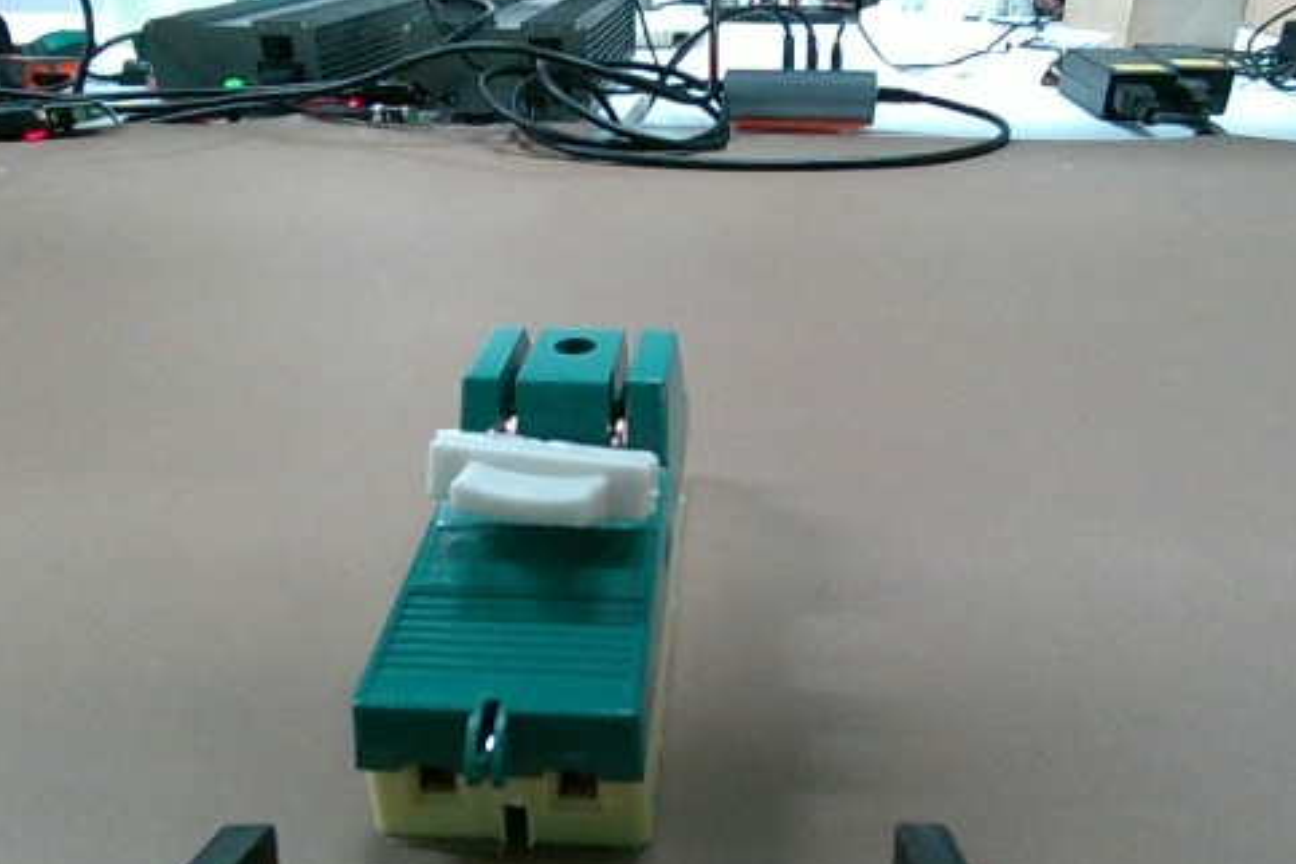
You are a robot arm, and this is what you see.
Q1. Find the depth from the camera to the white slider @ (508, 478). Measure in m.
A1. Around 0.171 metres.

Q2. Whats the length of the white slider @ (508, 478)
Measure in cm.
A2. I make the white slider @ (508, 478) about 3.8 centimetres.

